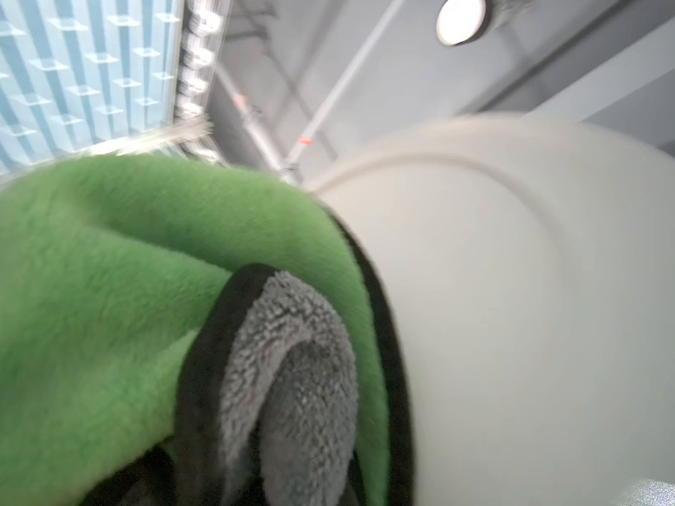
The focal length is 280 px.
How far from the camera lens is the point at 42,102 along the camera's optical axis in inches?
17.69

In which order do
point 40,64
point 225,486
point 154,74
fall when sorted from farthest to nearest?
point 154,74
point 40,64
point 225,486

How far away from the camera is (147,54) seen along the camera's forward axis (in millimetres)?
525

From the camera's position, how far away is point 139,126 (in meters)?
0.662

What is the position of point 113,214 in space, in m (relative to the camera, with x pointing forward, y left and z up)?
(0.059, 0.051, 0.008)

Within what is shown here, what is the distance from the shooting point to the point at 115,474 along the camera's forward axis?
0.057m

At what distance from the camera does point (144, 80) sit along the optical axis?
0.570 m

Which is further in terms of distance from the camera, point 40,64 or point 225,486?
point 40,64

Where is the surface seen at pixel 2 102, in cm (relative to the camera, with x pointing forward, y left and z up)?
(40.4, 53.7, 22.8)

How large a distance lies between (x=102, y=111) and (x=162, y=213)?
72.2cm

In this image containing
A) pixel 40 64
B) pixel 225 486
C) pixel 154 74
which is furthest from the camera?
pixel 154 74

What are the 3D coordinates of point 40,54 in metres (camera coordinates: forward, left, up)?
(0.394, 0.452, 0.284)

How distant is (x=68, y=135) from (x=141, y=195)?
0.732 meters

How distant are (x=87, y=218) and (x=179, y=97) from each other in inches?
31.64

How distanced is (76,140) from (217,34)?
0.372 meters

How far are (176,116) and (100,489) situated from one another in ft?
2.875

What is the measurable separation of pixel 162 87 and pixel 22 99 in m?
0.258

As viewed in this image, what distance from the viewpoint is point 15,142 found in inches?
18.38

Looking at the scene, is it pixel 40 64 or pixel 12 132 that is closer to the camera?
pixel 40 64

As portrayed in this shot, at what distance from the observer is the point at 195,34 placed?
57.4 centimetres

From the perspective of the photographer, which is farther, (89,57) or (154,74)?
(154,74)

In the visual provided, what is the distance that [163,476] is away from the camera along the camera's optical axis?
0.191 ft

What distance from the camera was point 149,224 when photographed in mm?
63
